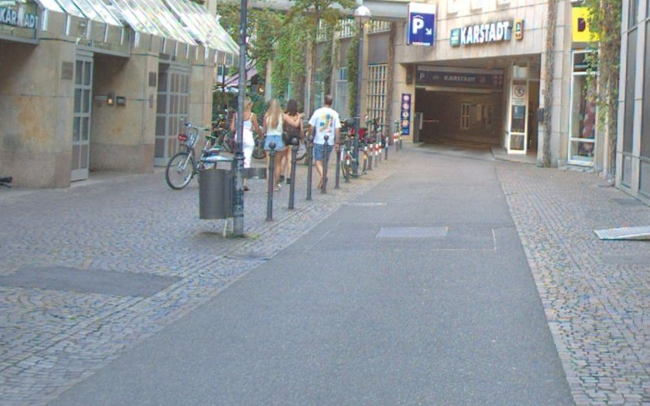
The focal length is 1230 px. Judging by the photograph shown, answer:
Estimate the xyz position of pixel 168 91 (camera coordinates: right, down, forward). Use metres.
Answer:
(-3.64, -2.51, 29.31)

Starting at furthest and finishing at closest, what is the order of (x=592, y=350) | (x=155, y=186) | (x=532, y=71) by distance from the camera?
(x=532, y=71) → (x=155, y=186) → (x=592, y=350)

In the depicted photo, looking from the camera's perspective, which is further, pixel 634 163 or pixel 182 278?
pixel 634 163

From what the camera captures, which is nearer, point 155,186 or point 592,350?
point 592,350

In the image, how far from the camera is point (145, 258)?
12878 millimetres

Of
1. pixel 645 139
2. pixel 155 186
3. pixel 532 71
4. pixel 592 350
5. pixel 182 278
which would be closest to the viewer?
pixel 592 350

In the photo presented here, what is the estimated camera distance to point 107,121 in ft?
85.9

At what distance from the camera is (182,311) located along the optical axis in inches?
390

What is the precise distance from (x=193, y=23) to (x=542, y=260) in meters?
16.2

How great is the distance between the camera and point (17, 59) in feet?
68.8

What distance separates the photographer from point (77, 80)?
71.2 feet

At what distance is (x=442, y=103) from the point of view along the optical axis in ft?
195

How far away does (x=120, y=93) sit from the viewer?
2612 cm

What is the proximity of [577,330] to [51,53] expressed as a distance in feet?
46.4

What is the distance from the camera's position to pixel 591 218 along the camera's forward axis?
1759 centimetres

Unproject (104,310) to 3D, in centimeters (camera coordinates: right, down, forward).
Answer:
(-164, 76, 956)

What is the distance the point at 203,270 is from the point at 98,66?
1458cm

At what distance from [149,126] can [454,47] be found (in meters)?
19.7

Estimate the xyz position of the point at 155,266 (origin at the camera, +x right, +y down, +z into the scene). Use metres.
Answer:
(-1.62, 0.57, 12.32)

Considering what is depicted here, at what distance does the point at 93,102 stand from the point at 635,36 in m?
11.2

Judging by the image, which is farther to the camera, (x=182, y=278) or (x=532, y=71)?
(x=532, y=71)

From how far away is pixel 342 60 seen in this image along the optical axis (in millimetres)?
59819

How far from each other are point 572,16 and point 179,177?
14.3 meters
